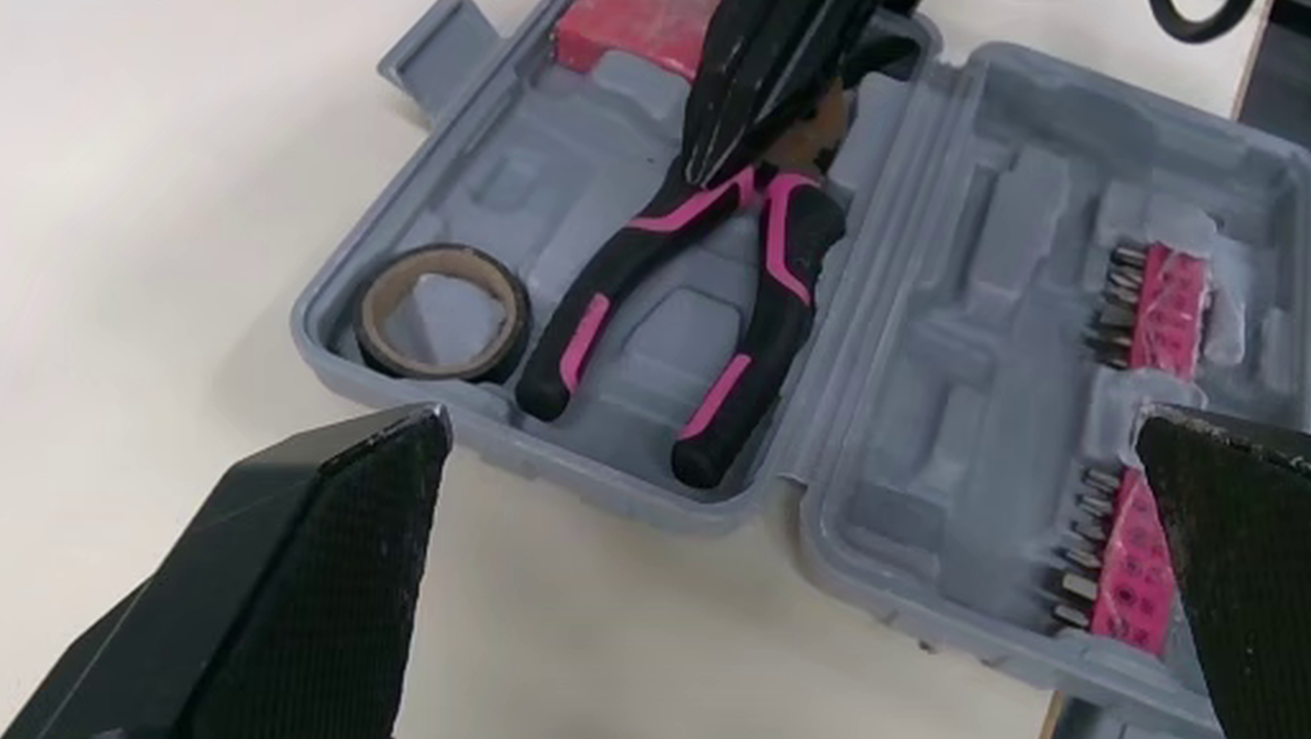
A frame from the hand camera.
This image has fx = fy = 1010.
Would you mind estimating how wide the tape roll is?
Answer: roughly 4.2 centimetres
